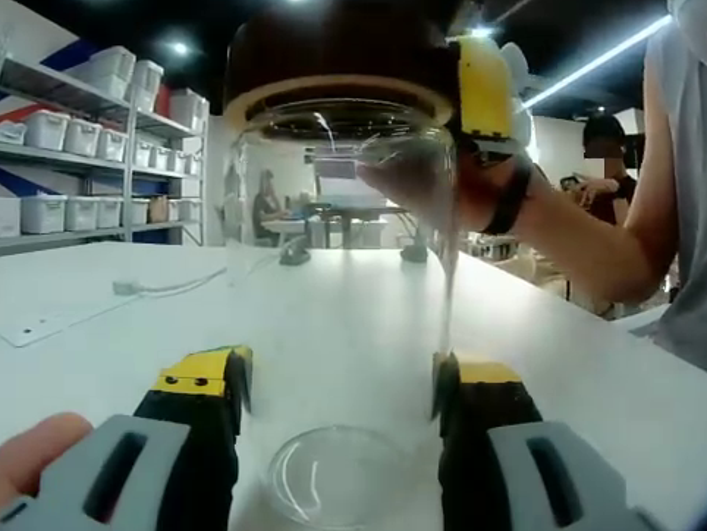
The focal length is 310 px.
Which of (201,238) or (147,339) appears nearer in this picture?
(147,339)

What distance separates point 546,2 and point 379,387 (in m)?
3.554

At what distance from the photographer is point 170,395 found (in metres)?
0.075

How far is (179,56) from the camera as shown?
2629 mm

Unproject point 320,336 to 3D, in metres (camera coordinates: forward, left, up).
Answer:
(0.090, 0.010, -0.021)

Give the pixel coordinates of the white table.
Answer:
[72, 379]

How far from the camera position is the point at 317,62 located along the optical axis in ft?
0.224

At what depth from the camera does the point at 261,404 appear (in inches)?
3.83

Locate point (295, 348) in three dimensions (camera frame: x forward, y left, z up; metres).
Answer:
(0.092, 0.017, -0.026)

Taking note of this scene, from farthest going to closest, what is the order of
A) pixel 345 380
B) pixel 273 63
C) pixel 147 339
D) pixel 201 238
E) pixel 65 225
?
pixel 201 238
pixel 65 225
pixel 147 339
pixel 345 380
pixel 273 63

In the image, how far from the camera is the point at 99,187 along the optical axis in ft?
6.537

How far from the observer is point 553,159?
415.9 cm

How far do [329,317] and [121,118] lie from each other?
3.033 m

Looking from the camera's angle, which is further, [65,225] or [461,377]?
[65,225]

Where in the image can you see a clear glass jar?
(336, 219)

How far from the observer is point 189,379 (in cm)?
8.5

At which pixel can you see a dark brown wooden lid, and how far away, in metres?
(336, 50), 0.067 metres

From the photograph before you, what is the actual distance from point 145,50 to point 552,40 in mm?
4838

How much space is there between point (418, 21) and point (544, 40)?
163.24 inches

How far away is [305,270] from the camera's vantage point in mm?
89
